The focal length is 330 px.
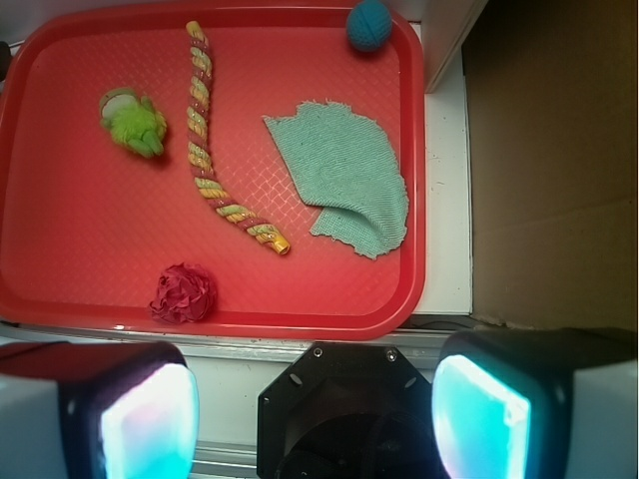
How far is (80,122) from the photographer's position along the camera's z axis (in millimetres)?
299

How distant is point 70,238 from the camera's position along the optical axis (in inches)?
11.41

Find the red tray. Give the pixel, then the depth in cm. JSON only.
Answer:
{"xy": [330, 290], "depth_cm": 28.3}

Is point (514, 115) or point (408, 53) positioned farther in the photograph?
point (408, 53)

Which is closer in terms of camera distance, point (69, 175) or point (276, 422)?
point (276, 422)

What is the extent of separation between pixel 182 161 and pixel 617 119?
302mm

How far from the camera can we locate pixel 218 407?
27.7 cm

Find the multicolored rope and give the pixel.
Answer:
(199, 153)

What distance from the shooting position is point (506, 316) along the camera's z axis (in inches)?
9.34

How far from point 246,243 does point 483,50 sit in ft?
0.856

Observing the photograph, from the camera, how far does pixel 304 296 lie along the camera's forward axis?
0.283 m

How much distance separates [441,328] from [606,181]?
0.561 feet

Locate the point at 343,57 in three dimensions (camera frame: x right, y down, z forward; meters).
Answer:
(0.038, -0.174, 0.300)

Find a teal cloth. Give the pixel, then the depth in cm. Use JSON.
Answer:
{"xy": [349, 176], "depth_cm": 28.6}

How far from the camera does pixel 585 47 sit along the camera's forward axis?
15.5cm

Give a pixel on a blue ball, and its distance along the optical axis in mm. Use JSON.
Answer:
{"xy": [368, 24], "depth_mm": 275}

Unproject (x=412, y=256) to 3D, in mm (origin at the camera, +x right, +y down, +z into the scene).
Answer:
(92, 11, 278)

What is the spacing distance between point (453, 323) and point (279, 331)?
0.496ft

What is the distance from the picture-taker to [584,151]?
0.165m

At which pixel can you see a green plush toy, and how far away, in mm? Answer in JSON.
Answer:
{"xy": [134, 122], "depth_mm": 267}

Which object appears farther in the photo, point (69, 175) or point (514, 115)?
point (69, 175)

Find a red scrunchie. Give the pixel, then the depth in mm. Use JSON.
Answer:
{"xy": [183, 294], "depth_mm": 252}

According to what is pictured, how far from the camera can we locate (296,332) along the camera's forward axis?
0.272m
